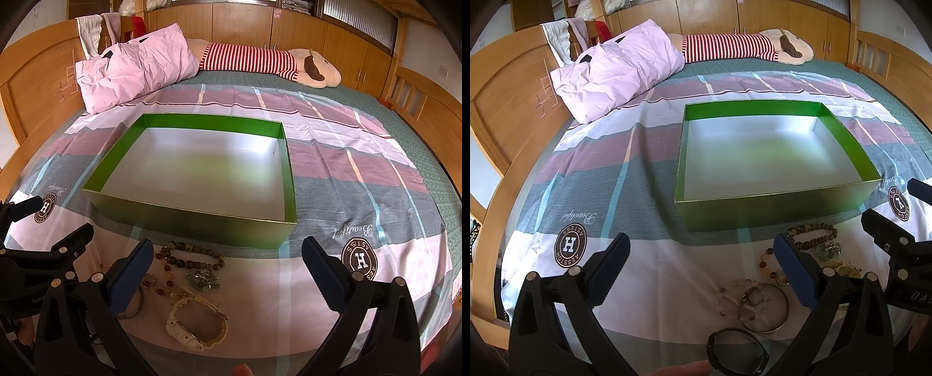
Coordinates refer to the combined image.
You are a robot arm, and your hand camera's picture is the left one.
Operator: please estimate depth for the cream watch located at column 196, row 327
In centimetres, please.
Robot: Its depth is about 15.3 cm.
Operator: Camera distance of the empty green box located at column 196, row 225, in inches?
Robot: Approximately 7.6 in.
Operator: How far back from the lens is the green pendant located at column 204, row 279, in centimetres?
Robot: It's roughly 18.9 cm from the lens.
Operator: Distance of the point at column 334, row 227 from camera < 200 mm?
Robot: No.
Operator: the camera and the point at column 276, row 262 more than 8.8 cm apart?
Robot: Yes.
